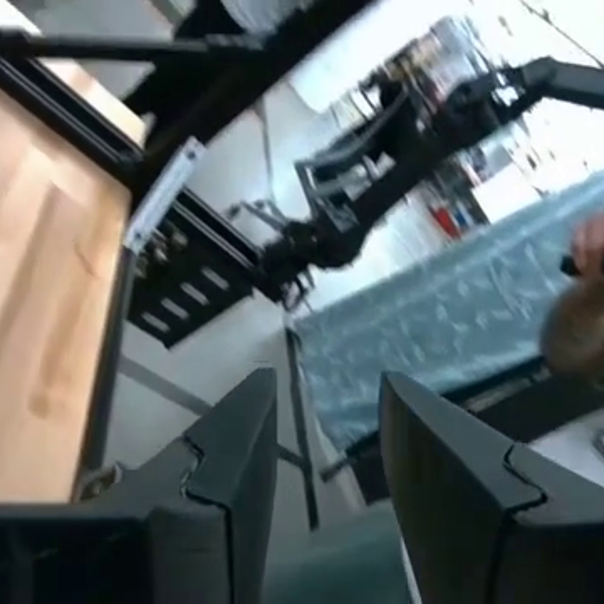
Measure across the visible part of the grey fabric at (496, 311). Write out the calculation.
Actual size ≈ 60.5 cm
Opposite edges: (461, 241), (521, 360)
Size in pixels = √((521 − 461)² + (360 − 241)²) = 133 px
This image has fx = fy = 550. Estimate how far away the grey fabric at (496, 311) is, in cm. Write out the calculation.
Depth = focal length × actual size ÷ size in pixels = 550 × 60.5 ÷ 133 = 250.2 cm
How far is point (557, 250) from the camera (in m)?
2.217
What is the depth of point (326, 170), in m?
2.995
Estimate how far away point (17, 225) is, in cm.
50.5
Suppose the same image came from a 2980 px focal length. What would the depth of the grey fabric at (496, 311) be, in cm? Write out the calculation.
Depth = focal length × actual size ÷ size in pixels = 2980 × 60.5 ÷ 133 = 1355.6 cm
